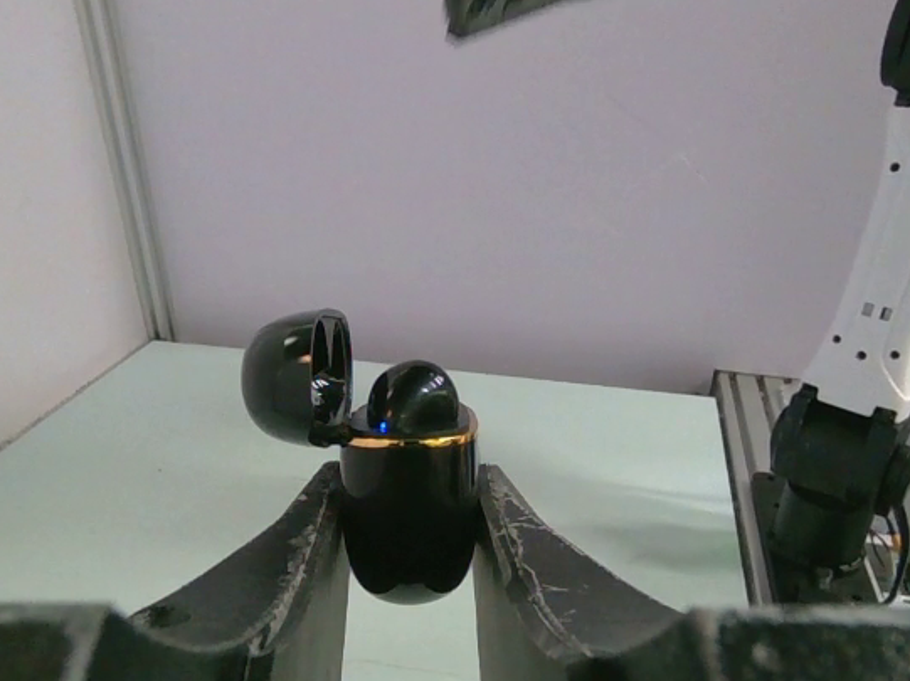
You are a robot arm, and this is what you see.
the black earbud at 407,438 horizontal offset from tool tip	0.1 centimetres left.
